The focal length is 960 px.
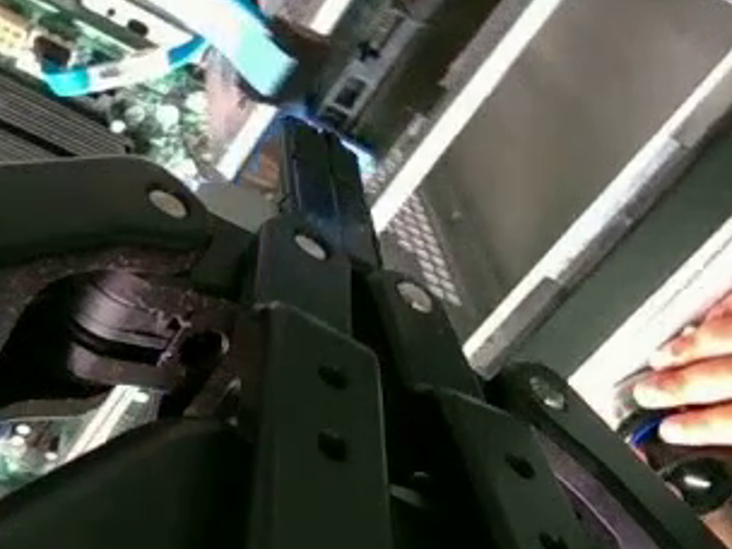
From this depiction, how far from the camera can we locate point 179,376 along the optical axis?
115mm

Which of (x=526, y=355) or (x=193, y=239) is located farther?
(x=526, y=355)

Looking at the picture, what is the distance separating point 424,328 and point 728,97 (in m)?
0.130

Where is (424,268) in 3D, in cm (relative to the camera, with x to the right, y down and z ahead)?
(1.8, -0.2, 30.3)

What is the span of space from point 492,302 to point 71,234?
0.206 m

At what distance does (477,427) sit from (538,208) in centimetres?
20.3

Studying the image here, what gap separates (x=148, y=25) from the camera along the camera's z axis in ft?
1.152

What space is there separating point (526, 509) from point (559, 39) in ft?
0.851

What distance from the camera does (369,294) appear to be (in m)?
0.129

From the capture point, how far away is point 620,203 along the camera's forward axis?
23.6 centimetres

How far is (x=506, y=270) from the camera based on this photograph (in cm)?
29.4

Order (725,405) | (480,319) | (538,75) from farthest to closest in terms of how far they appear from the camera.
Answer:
(725,405) → (538,75) → (480,319)

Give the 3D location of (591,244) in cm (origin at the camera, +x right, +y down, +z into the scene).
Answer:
(5.4, -0.8, 24.1)

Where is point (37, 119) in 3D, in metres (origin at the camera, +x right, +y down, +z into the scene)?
(-0.125, -0.059, 0.348)

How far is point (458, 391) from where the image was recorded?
0.115 metres

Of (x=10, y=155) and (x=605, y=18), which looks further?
(x=10, y=155)

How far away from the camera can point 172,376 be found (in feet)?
0.375

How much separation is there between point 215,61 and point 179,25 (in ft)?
0.250

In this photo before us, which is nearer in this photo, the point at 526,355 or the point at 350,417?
the point at 350,417

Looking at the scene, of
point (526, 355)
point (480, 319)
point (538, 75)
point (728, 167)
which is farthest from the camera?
point (538, 75)

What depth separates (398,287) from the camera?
0.431 ft

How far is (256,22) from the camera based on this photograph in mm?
155
